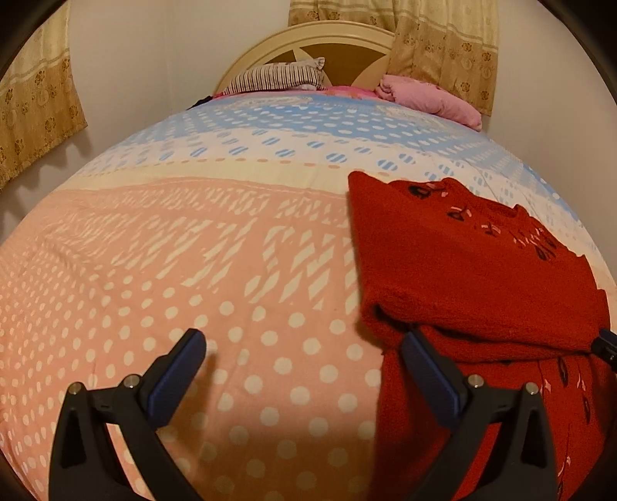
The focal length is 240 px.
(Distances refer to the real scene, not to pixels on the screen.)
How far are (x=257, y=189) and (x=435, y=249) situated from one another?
190 mm

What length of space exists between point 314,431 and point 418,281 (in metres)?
0.099

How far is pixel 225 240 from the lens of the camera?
0.193 metres

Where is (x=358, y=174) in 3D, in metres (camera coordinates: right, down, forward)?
(0.057, -0.090, 0.223)

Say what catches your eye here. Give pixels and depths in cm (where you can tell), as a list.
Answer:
- dotted bedspread (173,270): 16.9 cm
- pink pillow (427,96): 84.8 cm
- cream headboard (308,42)
- sweater (474,270)
- striped pillow (277,77): 110.3 cm

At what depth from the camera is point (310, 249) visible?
0.606 ft

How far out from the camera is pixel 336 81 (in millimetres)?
1265

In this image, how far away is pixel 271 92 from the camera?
3.554ft

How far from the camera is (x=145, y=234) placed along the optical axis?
201 millimetres

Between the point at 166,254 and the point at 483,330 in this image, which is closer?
the point at 483,330

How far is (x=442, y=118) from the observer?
85.7 cm

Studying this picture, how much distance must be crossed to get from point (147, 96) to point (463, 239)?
2.180 m

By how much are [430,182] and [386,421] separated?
0.271 meters

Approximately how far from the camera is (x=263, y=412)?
101mm

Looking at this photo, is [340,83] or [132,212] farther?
[340,83]

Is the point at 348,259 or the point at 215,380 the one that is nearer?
the point at 215,380

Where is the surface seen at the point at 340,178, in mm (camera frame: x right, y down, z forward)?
(46, -103, 271)

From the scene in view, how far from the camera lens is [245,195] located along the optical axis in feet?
0.787
